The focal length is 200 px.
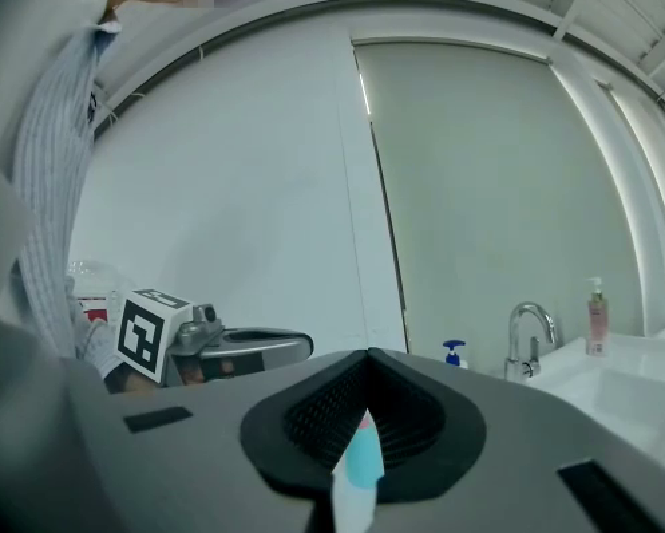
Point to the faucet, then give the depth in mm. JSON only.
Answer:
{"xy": [515, 348], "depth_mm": 360}

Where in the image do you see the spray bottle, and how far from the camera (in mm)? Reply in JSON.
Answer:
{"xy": [452, 354], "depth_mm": 384}

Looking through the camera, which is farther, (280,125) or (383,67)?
(383,67)

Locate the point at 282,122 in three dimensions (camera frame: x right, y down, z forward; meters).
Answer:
(-0.194, -0.504, 0.625)

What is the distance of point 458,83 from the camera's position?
68.0cm

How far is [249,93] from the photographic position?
2.277 ft

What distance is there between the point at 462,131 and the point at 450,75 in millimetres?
437

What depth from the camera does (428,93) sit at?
70.7 cm

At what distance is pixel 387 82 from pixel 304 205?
2.748 feet

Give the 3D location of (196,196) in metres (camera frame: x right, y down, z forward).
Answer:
(-0.512, -0.246, 0.674)

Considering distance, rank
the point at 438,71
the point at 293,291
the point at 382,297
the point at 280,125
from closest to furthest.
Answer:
the point at 382,297 < the point at 293,291 < the point at 280,125 < the point at 438,71

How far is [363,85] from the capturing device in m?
0.778

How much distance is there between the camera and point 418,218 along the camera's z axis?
26.10 inches

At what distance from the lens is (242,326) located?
579 mm

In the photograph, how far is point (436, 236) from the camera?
644 mm

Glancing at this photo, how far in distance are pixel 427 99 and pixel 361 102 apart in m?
0.431

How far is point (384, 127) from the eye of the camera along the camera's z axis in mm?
728

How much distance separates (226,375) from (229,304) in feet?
1.524

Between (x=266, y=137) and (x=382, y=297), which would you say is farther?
(x=266, y=137)
